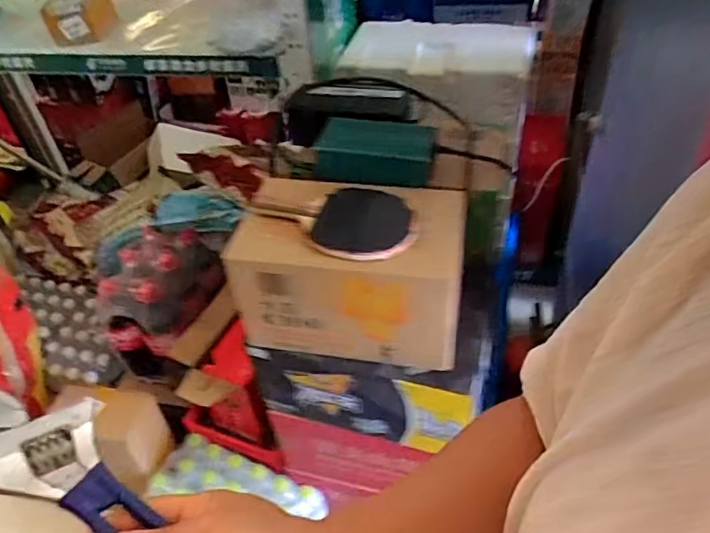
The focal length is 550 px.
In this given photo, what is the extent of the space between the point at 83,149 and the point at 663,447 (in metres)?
2.692

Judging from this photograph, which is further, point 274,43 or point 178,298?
point 178,298

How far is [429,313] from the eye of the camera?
0.780m

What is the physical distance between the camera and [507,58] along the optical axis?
1.244 m

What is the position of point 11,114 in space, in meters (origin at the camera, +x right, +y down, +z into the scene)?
(-1.234, -0.547, 1.969)

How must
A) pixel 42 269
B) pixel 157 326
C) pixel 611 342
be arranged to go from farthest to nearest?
pixel 42 269, pixel 157 326, pixel 611 342

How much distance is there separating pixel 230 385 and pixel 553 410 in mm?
921

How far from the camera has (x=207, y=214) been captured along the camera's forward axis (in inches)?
54.02

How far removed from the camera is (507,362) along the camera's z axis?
4.266ft

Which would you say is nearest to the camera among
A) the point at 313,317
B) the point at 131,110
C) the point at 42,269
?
the point at 313,317

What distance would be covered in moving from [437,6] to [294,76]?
0.685 m

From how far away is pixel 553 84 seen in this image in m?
1.640

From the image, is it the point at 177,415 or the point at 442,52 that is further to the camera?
the point at 177,415

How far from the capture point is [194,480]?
4.161 feet

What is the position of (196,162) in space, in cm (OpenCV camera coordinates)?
(-37.4, -24.4, 128.9)

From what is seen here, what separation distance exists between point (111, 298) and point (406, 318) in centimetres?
80.2

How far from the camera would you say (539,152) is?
5.311 feet

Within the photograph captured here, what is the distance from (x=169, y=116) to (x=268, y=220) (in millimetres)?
2014

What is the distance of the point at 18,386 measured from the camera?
4.525 ft

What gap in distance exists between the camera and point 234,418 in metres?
1.337

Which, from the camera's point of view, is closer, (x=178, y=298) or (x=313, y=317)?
(x=313, y=317)

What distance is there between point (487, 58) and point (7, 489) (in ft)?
3.941

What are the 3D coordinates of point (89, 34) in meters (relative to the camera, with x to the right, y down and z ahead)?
(-0.633, -0.552, 1.304)
